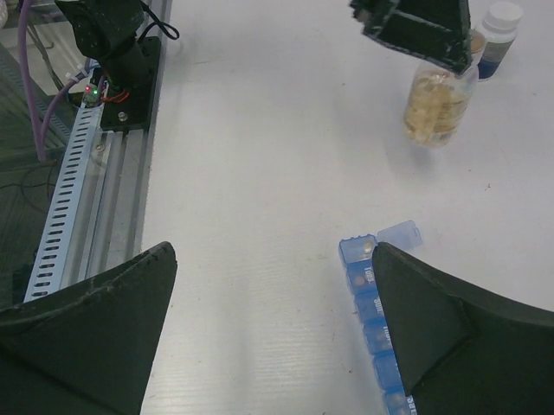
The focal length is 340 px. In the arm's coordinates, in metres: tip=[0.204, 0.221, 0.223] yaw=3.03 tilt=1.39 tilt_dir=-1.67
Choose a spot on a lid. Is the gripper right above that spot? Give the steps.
Lid: pixel (400, 233)
Spot straight below the gripper: (291, 330)
Gap right in the image: about 0.113 m
Gap up in the image: about 0.087 m
Image right, in the arm's axes = (cos(yaw), sin(yaw)) = (cos(3.03), sin(3.03)) = (-0.994, 0.111)
Image up, in the arm's axes = (-sin(yaw), cos(yaw)) = (-0.111, -0.994)
Move = gap right * image right + gap up * image up = 0.113 * (-0.994, 0.111) + 0.087 * (-0.111, -0.994) = (-0.122, -0.074) m
Goal = tip + move = (0.204, 0.221) + (-0.122, -0.074) = (0.082, 0.147) m
Length of the move = sqrt((-0.122)^2 + (-0.074)^2) = 0.143 m
Lined up (within 0.02 m)? 0.143 >= 0.02, so no
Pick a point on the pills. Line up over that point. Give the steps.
Pills: pixel (430, 112)
Spot straight below the gripper: (291, 330)
Gap right in the image: about 0.133 m
Gap up in the image: about 0.167 m
Image right, in the arm's axes = (cos(yaw), sin(yaw)) = (cos(3.03), sin(3.03)) = (-0.994, 0.111)
Image up, in the arm's axes = (-sin(yaw), cos(yaw)) = (-0.111, -0.994)
Move = gap right * image right + gap up * image up = 0.133 * (-0.994, 0.111) + 0.167 * (-0.111, -0.994) = (-0.151, -0.151) m
Goal = tip + move = (0.204, 0.221) + (-0.151, -0.151) = (0.053, 0.070) m
Length of the move = sqrt((-0.151)^2 + (-0.151)^2) = 0.214 m
Lined up to begin with (within 0.02 m)? 0.214 >= 0.02, so no
